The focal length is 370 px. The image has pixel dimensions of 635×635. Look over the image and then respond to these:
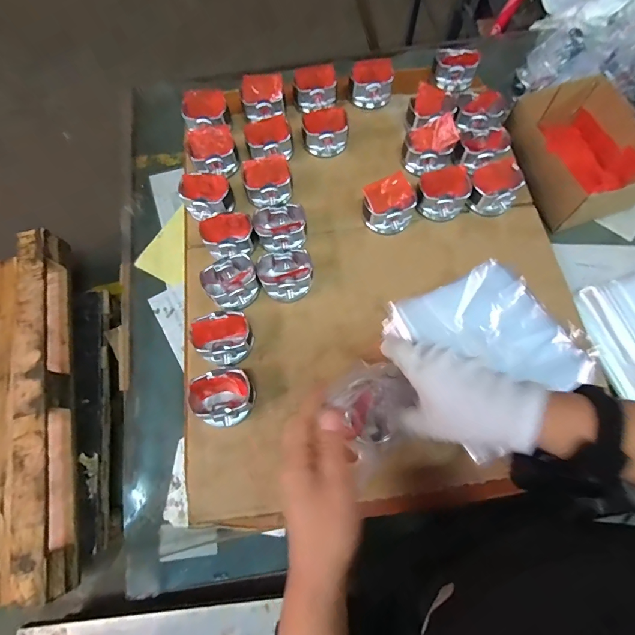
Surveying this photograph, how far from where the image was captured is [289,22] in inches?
67.49

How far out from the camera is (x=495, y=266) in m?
0.504

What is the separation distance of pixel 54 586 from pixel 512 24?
166.5cm

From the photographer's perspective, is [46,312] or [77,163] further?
[77,163]

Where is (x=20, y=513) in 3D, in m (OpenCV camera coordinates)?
(-0.753, 0.496, 0.950)

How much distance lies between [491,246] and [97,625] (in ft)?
4.168

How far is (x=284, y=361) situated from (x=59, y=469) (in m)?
0.976

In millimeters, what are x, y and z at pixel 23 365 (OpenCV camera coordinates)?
(-850, 138, 1085)

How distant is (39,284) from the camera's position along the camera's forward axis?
114.9 cm

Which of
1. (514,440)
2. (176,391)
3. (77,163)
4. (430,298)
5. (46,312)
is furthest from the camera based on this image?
(77,163)

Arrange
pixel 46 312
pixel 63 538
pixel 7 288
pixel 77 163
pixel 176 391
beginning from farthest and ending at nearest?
1. pixel 77 163
2. pixel 7 288
3. pixel 46 312
4. pixel 63 538
5. pixel 176 391

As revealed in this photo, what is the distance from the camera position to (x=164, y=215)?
2.079ft

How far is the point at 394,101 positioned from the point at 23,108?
2364mm

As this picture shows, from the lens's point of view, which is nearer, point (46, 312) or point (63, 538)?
point (63, 538)

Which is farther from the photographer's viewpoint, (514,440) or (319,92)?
(319,92)

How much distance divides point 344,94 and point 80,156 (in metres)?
2.170

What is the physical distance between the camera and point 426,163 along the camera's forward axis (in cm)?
55.2

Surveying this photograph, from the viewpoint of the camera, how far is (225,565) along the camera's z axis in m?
0.462

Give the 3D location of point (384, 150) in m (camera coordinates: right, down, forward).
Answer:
(0.105, -0.262, 0.589)

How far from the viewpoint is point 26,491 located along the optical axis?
967mm

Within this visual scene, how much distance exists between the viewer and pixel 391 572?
0.377 metres

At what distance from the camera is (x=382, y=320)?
19.07 inches

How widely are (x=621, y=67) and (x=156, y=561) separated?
991 mm
